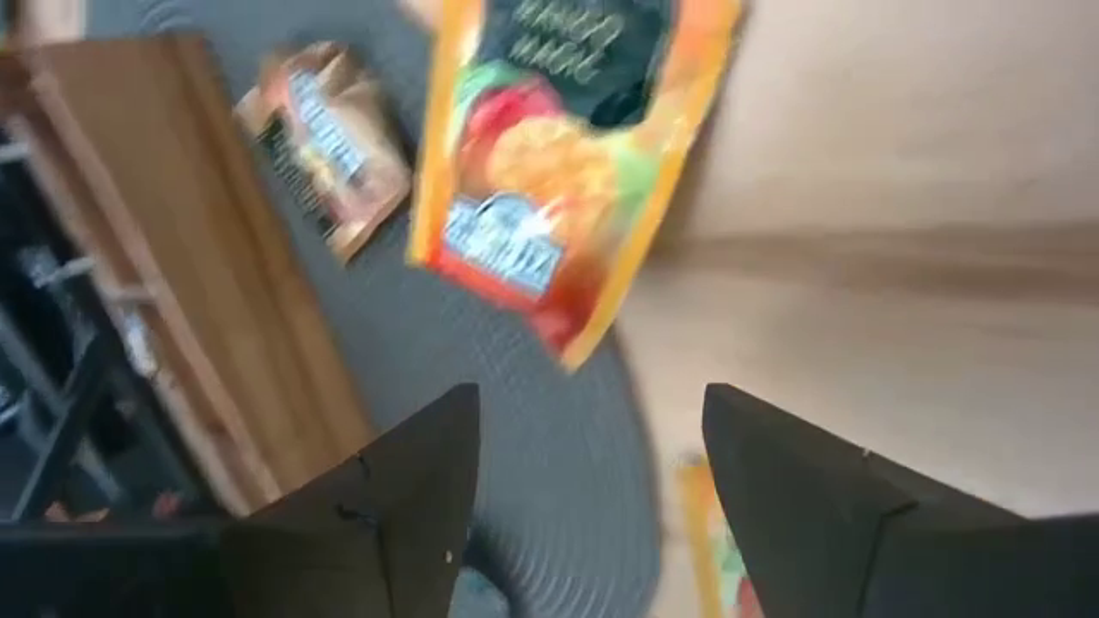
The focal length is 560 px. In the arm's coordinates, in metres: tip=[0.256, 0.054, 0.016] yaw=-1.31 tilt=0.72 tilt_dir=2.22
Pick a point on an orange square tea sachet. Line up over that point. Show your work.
Orange square tea sachet: pixel (558, 163)
Where the gripper would land: (669, 338)
Offset right in the picture ≈ -0.026 m
Offset up in the picture ≈ 0.037 m
Picture right, in the arm's axes = (cos(yaw), sin(yaw)) = (cos(-1.31), sin(-1.31)) = (0.258, -0.966)
Picture up, in the arm's axes = (-sin(yaw), cos(yaw)) = (0.966, 0.258)
Move = offset right * picture right + offset up * picture up = -0.026 * (0.258, -0.966) + 0.037 * (0.966, 0.258) = (0.029, 0.035) m
Goal = tip + move = (0.256, 0.054) + (0.029, 0.035) = (0.285, 0.089) m
Distance to move = sqrt(0.029^2 + 0.035^2) = 0.045 m
Lined up before moving (within 0.02 m)? 0.045 >= 0.02, so no
